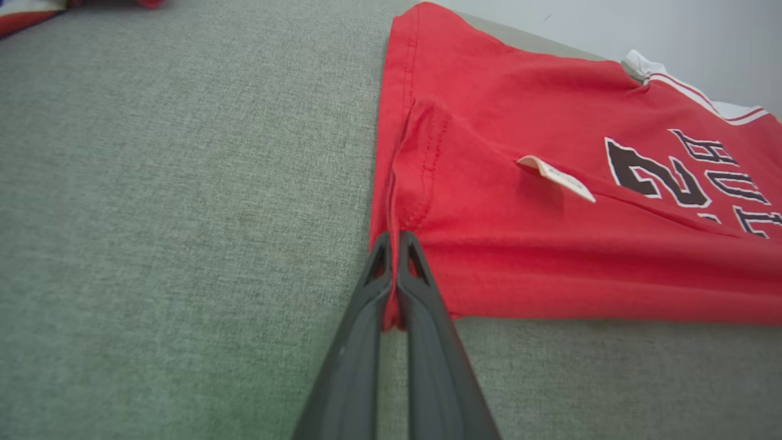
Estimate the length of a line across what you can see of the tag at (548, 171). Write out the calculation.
Physical span ~ 3.6 cm
Edges: (522, 157), (592, 195)
Span in the image = sqrt((592 - 522)**2 + (195 - 157)**2) = 80 px
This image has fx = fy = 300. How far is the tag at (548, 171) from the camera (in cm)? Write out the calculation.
Depth = focal length * physical span / span in the image = 300 * 3.6 / 80 = 13.5 cm
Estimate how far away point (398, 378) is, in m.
0.10
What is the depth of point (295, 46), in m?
0.18
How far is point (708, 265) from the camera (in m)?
0.13
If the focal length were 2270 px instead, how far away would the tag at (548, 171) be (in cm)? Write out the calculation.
Depth = focal length * physical span / span in the image = 2270 * 3.6 / 80 = 102.2 cm
